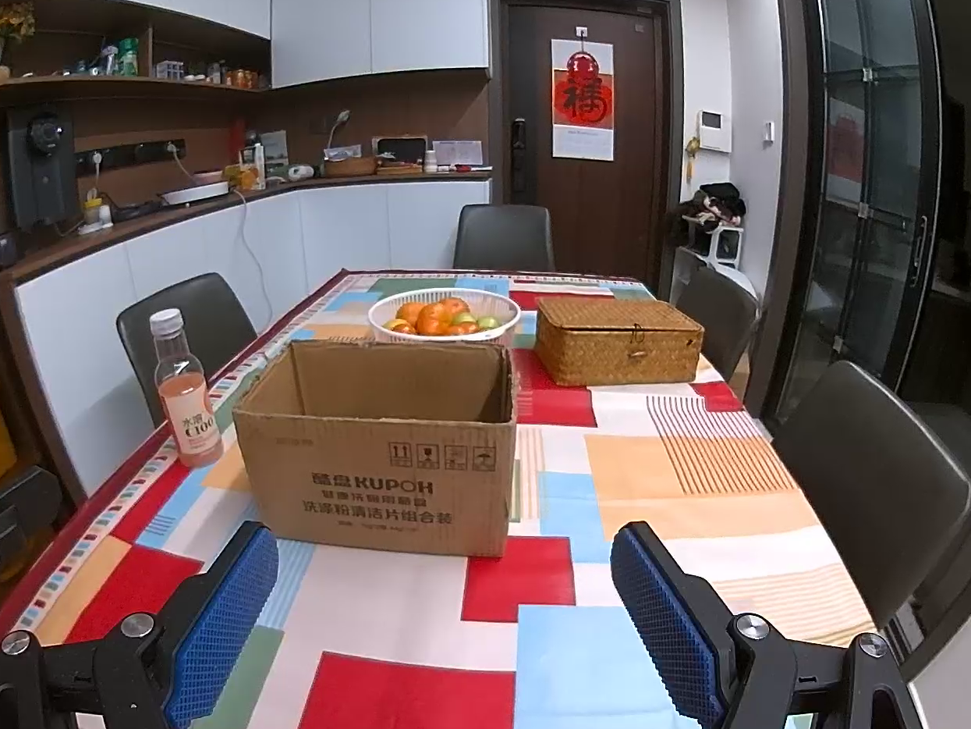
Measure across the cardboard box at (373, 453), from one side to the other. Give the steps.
Physical size ≈ 20.6 cm
Opposite edges: (372, 547), (376, 342)
Size in the image = √((376 - 372)² + (547 - 342)²) = 205 px
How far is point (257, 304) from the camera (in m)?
1.82
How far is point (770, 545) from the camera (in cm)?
40.1
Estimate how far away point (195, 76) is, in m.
1.62
